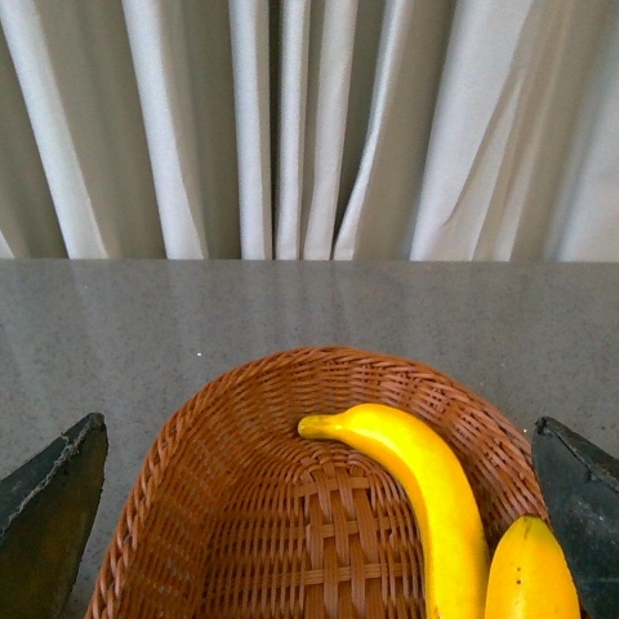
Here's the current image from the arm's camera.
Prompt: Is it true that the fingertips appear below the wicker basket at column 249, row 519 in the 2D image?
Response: no

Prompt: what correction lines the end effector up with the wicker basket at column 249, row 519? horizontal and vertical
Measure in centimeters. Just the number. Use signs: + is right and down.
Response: [-2.7, +21.7]

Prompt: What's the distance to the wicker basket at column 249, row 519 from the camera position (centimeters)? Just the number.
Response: 33.9

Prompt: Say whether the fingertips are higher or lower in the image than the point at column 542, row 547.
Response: higher

